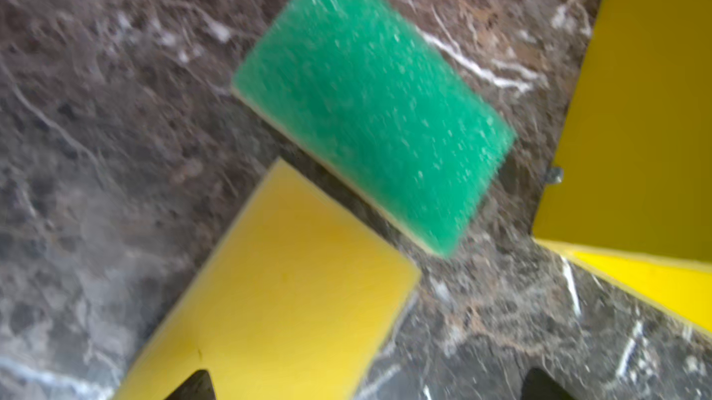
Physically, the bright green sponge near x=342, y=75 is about 112 millimeters in length.
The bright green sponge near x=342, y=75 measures 68 millimeters across.
